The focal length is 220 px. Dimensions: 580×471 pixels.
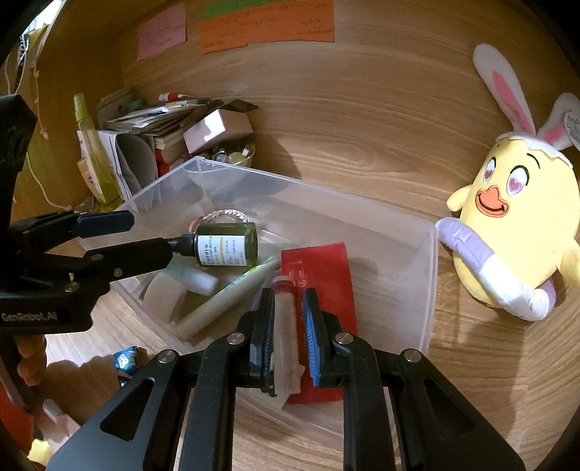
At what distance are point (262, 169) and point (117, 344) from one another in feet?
1.022

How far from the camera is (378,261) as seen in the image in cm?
20.1

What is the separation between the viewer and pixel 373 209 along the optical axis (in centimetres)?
16.8

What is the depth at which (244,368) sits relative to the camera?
0.067 metres

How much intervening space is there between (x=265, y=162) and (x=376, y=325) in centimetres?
27.7

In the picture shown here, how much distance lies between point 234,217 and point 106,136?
0.232 m

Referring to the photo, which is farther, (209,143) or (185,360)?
(209,143)

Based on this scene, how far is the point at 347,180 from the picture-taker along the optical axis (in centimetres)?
30.0

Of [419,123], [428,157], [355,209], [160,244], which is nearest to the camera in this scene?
[160,244]

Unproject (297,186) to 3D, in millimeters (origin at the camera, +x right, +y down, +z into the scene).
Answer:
(10, -47, 189)

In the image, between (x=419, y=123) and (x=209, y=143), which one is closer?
(x=419, y=123)

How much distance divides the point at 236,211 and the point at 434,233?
199 millimetres

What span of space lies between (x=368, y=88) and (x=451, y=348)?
0.288 meters

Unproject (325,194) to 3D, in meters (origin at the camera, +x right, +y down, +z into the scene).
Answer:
(0.033, -0.038, 0.181)

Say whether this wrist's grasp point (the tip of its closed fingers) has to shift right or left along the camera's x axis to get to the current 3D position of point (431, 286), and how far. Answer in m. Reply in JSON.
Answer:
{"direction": "right", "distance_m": 0.084}

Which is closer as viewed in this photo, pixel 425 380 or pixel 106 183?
pixel 425 380

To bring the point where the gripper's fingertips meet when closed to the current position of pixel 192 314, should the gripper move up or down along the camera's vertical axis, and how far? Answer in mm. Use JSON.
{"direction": "down", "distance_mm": 21}

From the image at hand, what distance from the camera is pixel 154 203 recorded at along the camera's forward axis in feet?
0.654

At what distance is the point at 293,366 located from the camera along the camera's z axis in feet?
0.393

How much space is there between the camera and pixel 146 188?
0.617 feet

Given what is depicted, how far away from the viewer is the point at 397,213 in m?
0.158

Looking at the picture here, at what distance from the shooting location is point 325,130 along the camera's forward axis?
0.875 feet

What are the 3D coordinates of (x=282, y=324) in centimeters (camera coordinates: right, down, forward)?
(-0.2, 5.3, 13.5)

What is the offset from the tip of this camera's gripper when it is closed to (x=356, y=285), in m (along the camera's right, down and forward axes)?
(0.064, 0.005, 0.068)

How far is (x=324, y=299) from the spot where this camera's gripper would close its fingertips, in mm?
42

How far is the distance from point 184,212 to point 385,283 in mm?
230

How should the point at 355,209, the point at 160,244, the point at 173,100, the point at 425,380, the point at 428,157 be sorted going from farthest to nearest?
the point at 173,100
the point at 428,157
the point at 355,209
the point at 160,244
the point at 425,380
